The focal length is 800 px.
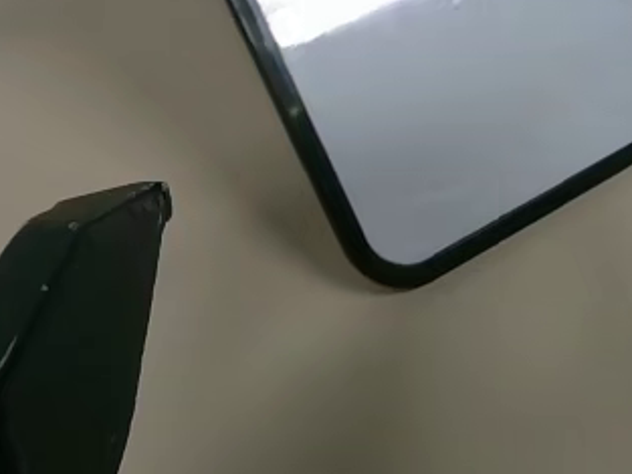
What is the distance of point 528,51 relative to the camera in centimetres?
17.0

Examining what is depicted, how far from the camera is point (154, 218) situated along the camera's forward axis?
10.4 cm

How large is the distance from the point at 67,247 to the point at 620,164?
0.451ft

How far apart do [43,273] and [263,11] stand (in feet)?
0.317

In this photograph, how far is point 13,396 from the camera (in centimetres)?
6.5

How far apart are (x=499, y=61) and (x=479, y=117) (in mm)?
14

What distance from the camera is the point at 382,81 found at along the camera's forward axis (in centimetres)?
16.2

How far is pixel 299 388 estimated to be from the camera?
6.13 inches

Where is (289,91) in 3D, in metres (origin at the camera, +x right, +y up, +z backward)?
(-0.005, 0.029, -0.157)

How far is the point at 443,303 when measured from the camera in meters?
0.169

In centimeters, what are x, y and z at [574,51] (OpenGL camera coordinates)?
(5.8, 4.2, -17.3)

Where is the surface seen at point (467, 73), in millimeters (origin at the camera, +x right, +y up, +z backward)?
(32, 35, -166)

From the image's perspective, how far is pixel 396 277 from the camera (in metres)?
0.162

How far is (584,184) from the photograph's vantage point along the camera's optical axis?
0.570 feet

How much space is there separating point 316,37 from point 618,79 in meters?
0.072

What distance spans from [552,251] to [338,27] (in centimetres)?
6.8

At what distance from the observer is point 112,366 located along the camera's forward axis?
85 millimetres
